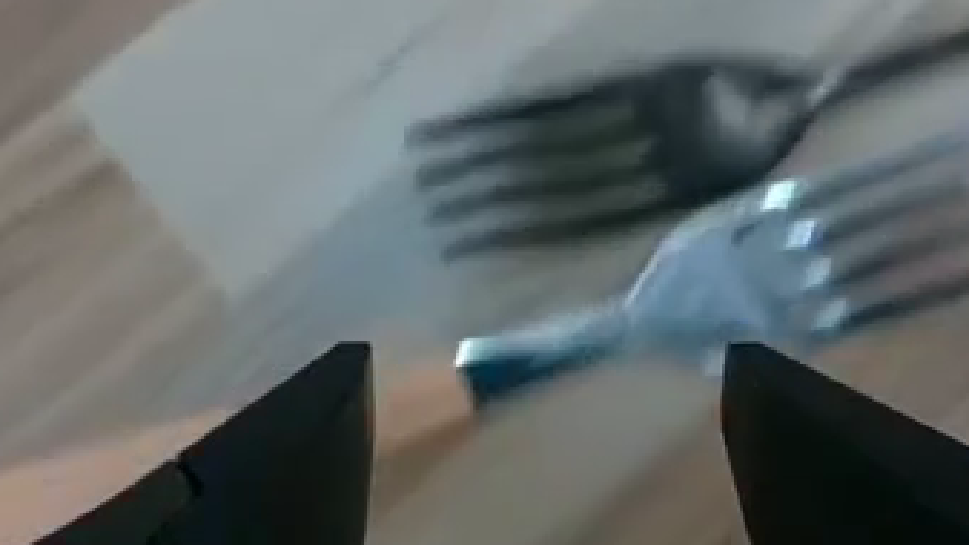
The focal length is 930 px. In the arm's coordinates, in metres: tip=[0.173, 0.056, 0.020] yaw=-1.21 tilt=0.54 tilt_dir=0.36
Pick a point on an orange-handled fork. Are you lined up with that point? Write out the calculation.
Orange-handled fork: pixel (801, 259)
Where the gripper would land: (535, 388)
Offset right in the image ≈ 0.040 m
Offset up in the image ≈ 0.019 m
Image right, in the arm's axes = (cos(yaw), sin(yaw)) = (cos(-1.21), sin(-1.21)) = (0.353, -0.936)
Image up, in the arm's axes = (-sin(yaw), cos(yaw)) = (0.936, 0.353)
Move = offset right × image right + offset up × image up = 0.040 × (0.353, -0.936) + 0.019 × (0.936, 0.353) = (0.032, -0.031) m
Goal = tip + move = (0.173, 0.056) + (0.032, -0.031) = (0.205, 0.025) m
Distance to move = √(0.032² + (-0.031)²) = 0.045 m
Lined up (within 0.02 m)? 0.045 ≥ 0.02, so no
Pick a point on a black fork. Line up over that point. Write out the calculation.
Black fork: pixel (686, 130)
Where the gripper would land: (535, 388)
Offset right in the image ≈ 0.024 m
Offset up in the image ≈ 0.039 m
Image right, in the arm's axes = (cos(yaw), sin(yaw)) = (cos(-1.21), sin(-1.21)) = (0.353, -0.936)
Image up, in the arm's axes = (-sin(yaw), cos(yaw)) = (0.936, 0.353)
Move = offset right × image right + offset up × image up = 0.024 × (0.353, -0.936) + 0.039 × (0.936, 0.353) = (0.045, -0.009) m
Goal = tip + move = (0.173, 0.056) + (0.045, -0.009) = (0.218, 0.047) m
Distance to move = √(0.045² + (-0.009)²) = 0.046 m
Lined up to begin with (within 0.02 m)? 0.046 ≥ 0.02, so no
